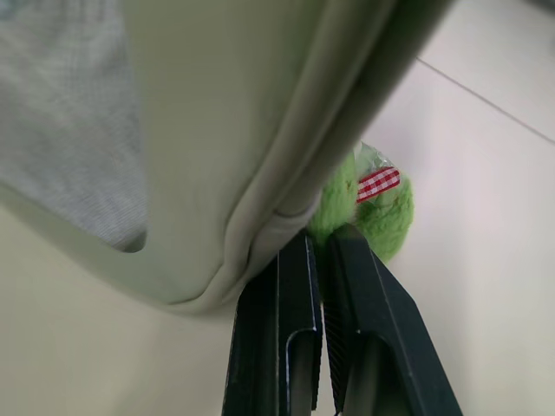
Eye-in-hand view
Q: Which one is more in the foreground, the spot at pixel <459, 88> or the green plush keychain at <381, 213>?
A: The green plush keychain at <381, 213>, it seems.
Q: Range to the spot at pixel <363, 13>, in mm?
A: 89 mm from the camera.
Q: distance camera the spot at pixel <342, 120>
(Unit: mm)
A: Depth: 88 mm.
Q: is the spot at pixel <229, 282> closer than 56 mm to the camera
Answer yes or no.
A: No
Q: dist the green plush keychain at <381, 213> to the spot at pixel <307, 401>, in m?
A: Roughly 0.061 m in a straight line.
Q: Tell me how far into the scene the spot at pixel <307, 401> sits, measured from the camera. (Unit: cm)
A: Somewhere near 6.4 cm.
